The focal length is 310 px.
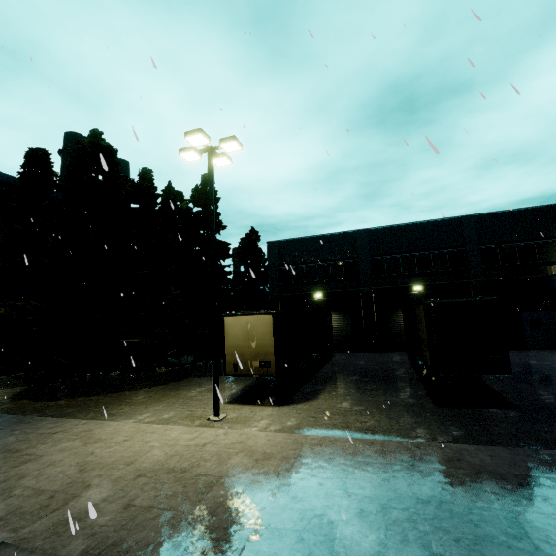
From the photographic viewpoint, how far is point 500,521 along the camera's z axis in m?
4.75

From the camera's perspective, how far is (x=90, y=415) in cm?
1203

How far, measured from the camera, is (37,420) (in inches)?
443

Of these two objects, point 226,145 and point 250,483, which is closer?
point 250,483

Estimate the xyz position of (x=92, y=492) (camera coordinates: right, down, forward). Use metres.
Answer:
(-3.64, 4.22, 6.26)

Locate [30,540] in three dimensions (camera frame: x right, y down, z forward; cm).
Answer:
(-383, 407, 496)

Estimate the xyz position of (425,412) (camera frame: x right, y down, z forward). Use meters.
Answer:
(4.81, 4.39, 10.22)

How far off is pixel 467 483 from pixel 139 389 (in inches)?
589

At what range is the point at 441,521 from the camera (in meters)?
4.83

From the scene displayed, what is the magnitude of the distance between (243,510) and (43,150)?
91.5ft

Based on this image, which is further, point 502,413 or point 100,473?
point 502,413

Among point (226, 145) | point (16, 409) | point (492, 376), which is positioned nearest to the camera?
point (226, 145)

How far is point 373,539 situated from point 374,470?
79.2 inches

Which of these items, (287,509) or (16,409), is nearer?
(287,509)

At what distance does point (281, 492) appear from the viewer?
586 cm

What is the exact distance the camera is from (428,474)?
616 cm

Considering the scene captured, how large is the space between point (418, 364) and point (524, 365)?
17.2ft

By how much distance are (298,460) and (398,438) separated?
3044 millimetres

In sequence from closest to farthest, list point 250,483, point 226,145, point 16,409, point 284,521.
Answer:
point 284,521, point 250,483, point 226,145, point 16,409

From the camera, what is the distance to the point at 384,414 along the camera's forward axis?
10.3 metres

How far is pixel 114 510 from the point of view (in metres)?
5.60

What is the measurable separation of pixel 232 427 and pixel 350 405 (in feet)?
14.4

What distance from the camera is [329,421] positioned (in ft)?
32.5
